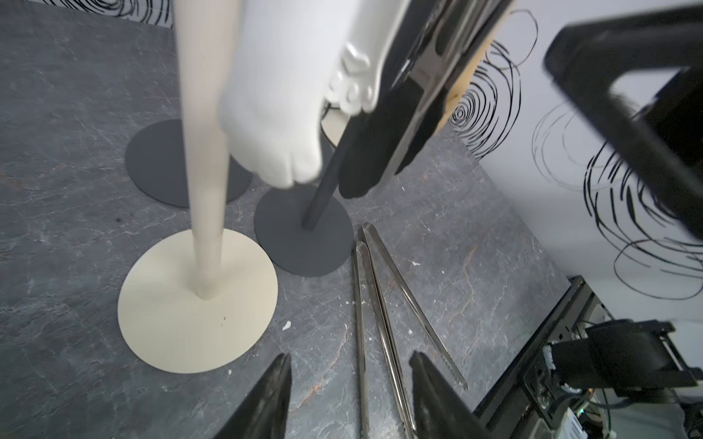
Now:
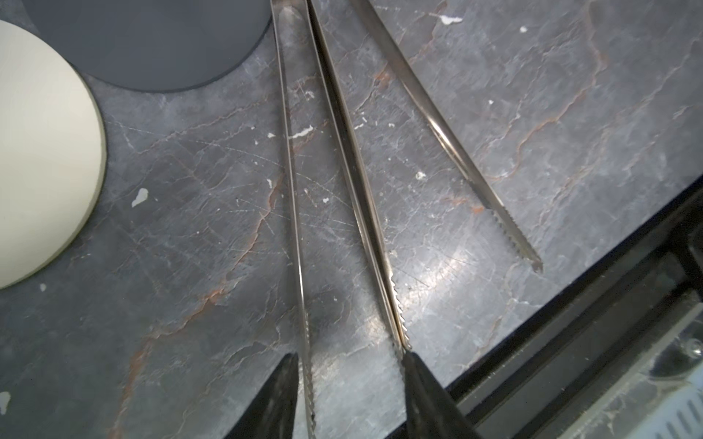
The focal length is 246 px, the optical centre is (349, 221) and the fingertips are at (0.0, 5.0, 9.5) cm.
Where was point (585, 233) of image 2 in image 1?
[483, 372]
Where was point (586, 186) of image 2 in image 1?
[478, 347]
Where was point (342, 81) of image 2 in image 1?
[378, 281]
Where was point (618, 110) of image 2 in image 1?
[484, 312]
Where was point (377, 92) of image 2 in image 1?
[390, 289]
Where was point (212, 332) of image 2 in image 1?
[314, 412]
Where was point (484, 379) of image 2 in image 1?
out of view
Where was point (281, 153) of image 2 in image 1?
[351, 312]
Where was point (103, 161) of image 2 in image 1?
[275, 305]
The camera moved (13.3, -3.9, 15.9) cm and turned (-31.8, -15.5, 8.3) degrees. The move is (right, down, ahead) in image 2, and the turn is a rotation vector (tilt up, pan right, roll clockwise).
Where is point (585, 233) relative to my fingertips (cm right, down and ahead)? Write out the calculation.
In image 1: (483, 372)
Lens distortion: small, but non-square pixels can throw off triangulation
Depth ≈ 17.3 cm
Right of the camera ≈ 16.7 cm
Down from the camera ≈ 0.7 cm
Offset = (right, down, depth) − fingertips = (16.7, 0.7, 17.3) − (0.0, 5.0, 9.5) = (16.7, -4.3, 7.8) cm
Would closing now pinch that exact spot? no
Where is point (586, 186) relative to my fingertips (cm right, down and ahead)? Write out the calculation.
In image 1: (478, 347)
Lens distortion: small, but non-square pixels can throw off triangulation
Depth ≈ 17.4 cm
Right of the camera ≈ 16.9 cm
Down from the camera ≈ -2.4 cm
Offset = (right, down, depth) − fingertips = (16.9, -2.4, 17.4) − (0.0, 5.0, 9.5) = (16.9, -7.4, 7.9) cm
Would closing now pinch that exact spot? no
